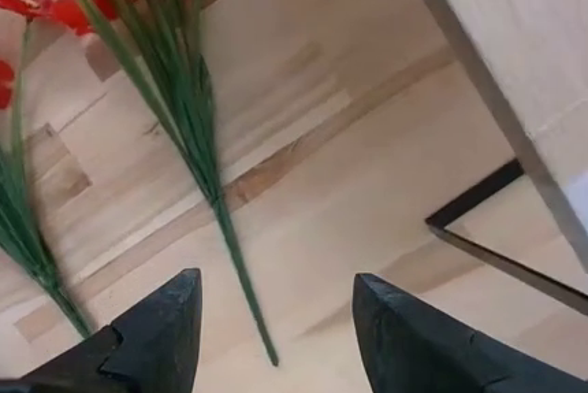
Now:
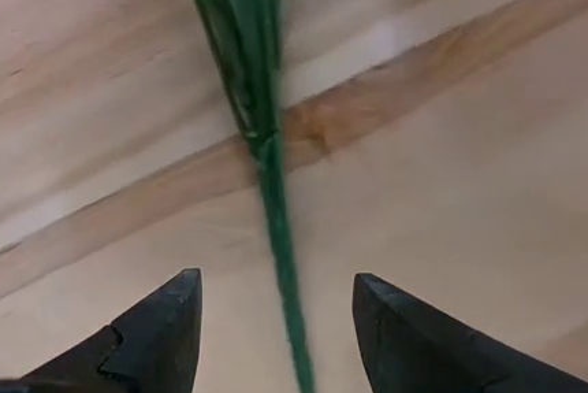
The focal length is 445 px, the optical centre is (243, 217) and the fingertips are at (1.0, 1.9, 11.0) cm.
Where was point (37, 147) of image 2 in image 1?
[121, 215]
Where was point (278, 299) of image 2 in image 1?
[235, 271]
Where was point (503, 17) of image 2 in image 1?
[311, 135]
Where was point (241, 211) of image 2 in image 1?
[212, 232]
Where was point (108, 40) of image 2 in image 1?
[147, 168]
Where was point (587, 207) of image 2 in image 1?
[374, 210]
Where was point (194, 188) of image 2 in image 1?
[191, 224]
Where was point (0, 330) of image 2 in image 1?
[110, 300]
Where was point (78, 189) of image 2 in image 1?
[141, 231]
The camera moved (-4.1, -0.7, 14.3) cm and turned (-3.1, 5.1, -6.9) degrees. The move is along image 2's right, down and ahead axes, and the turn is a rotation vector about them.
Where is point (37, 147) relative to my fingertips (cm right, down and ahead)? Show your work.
Same point in image 1: (121, 215)
Lens distortion: small
Without the rotation = (121, 215) rotated by (3.1, -5.1, 6.9) degrees = (80, 173)
Disparity in x = 80 - 37 = 43 px
Pixels from centre = 80 - 243 = -163 px
Depth = (focal length * move right - pixels from centre * move ahead) / disparity = (445 * (-4.1) - (-163) * 14.3) / 43 = (-1824.5 - (-2330.9)) / 43 = 506.4 / 43 = 11.8 cm
Right of the camera = (x - centre x) * depth / focal length = (37 - 243) * 11.8 / 445 = -5.5 cm
Down from the camera = (y - centre y) * depth / focal length = (147 - 217) * 11.8 / 445 = -1.9 cm
Offset = (right, down, depth) - fingertips = (-5.5, -1.9, 11.8) - (1.0, 1.9, 11.0) = (-6.5, -3.8, 0.8) cm
Would the fingertips close on that exact spot? no
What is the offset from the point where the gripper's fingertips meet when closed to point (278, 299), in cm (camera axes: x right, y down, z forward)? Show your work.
Same point in image 1: (235, 271)
Lens distortion: small
Without the rotation = (235, 271) rotated by (3.1, -5.1, 6.9) degrees = (190, 243)
Disparity in x = 190 - 278 = -88 px
Pixels from centre = 190 - 243 = -53 px
Depth = (focal length * move right - pixels from centre * move ahead) / disparity = (445 * (-4.1) - (-53) * 14.3) / (-88) = (-1824.5 - (-757.9)) / (-88) = -1066.6 / (-88) = 12.1 cm
Right of the camera = (x - centre x) * depth / focal length = (278 - 243) * 12.1 / 445 = 1.0 cm
Down from the camera = (y - centre y) * depth / focal length = (299 - 217) * 12.1 / 445 = 2.2 cm
Offset = (right, down, depth) - fingertips = (1.0, 2.2, 12.1) - (1.0, 1.9, 11.0) = (0.0, 0.3, 1.1) cm
Would the fingertips close on that exact spot? maybe
